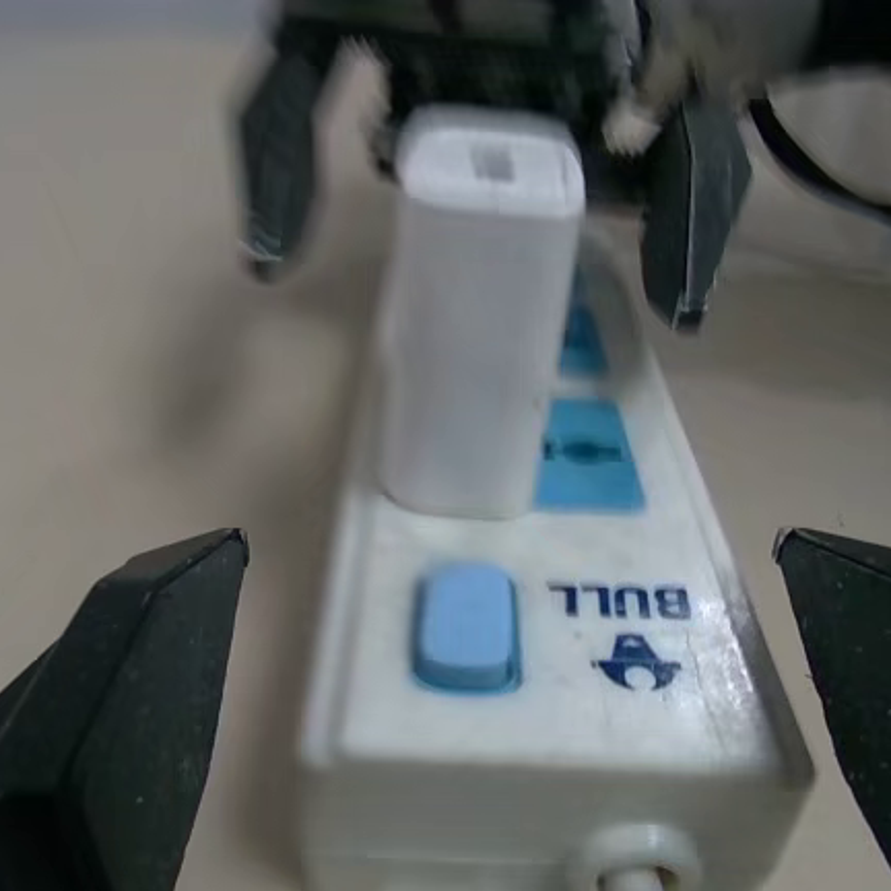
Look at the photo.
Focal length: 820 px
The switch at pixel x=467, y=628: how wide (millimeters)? Around 13 mm, I'd say.
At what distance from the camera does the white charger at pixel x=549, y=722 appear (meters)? I'd estimate 0.097 m.
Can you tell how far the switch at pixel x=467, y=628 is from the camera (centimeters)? 10.4 cm from the camera.
